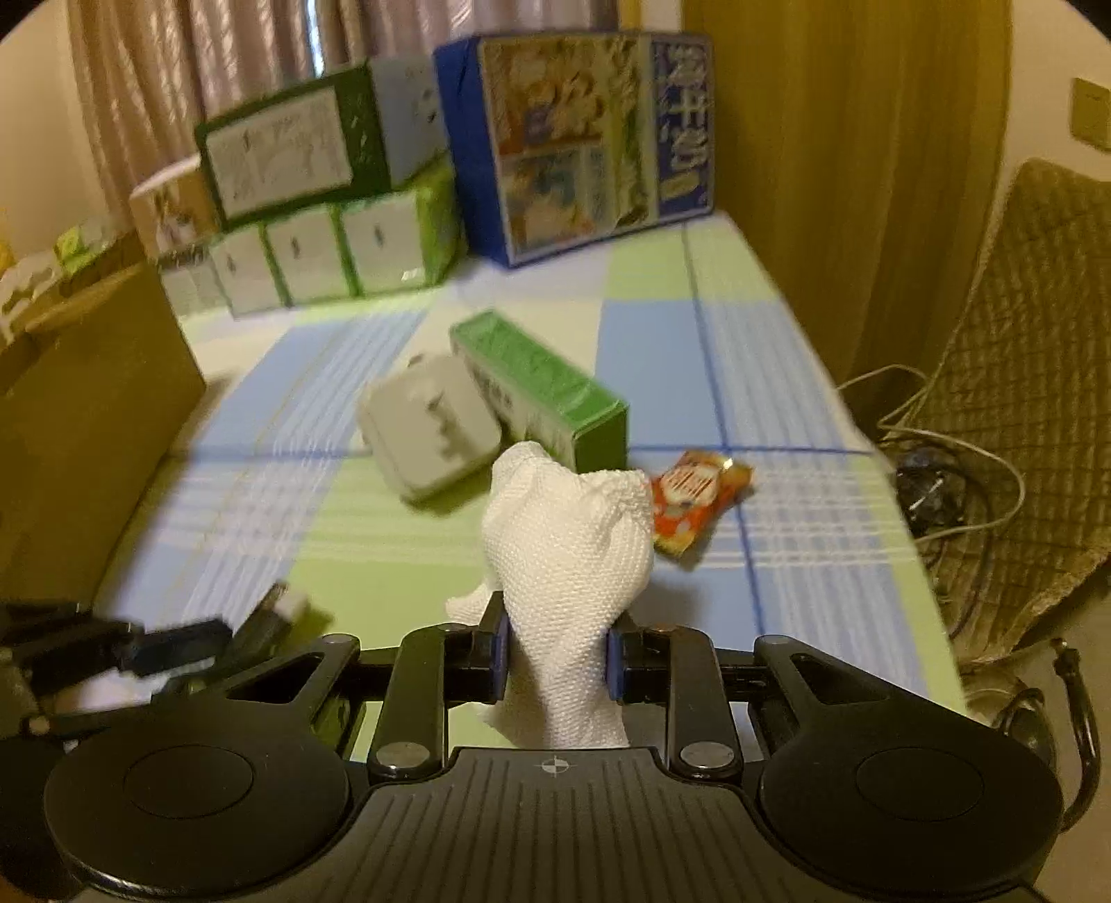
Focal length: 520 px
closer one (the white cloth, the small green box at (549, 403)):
the white cloth
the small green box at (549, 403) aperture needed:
4.8 cm
